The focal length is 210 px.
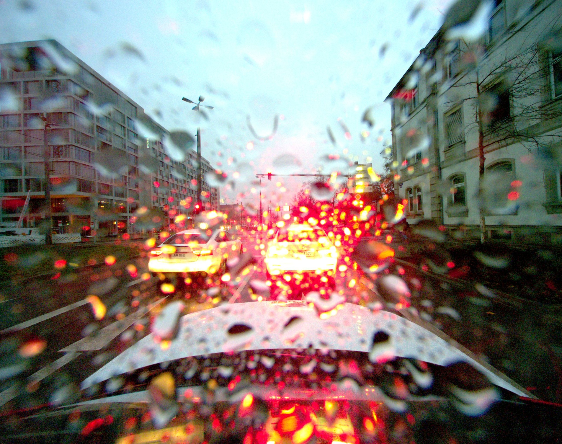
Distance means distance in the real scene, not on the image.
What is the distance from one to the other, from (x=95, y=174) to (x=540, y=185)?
6237 cm

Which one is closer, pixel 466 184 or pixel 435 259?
pixel 435 259

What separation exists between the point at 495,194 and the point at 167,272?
14002 mm

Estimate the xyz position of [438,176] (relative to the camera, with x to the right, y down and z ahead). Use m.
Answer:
(9.60, -2.74, 13.17)

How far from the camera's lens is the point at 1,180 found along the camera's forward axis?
4007 cm

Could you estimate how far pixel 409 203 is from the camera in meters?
16.7

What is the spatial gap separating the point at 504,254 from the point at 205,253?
7534mm

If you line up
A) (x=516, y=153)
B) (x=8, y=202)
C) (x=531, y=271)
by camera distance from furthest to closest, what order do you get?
1. (x=8, y=202)
2. (x=516, y=153)
3. (x=531, y=271)

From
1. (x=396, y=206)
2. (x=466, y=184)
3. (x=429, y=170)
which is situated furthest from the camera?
(x=396, y=206)

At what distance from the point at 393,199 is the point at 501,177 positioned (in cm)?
626

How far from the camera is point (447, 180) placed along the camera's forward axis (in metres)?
12.7

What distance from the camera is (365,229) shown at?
118 ft

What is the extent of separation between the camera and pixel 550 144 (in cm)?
763

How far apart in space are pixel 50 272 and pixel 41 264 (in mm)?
3397

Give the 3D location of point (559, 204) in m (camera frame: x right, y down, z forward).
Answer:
(9.69, -0.55, 7.41)

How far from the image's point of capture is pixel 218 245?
5848mm

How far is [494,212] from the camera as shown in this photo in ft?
32.4

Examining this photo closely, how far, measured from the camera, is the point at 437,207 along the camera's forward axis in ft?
43.5

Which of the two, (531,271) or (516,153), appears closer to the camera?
(531,271)

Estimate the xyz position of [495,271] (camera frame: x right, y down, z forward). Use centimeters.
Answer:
(527, 126, 528)

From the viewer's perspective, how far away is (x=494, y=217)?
32.3 feet

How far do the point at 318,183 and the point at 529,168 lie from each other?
36.4 feet

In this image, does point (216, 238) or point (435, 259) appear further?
point (435, 259)
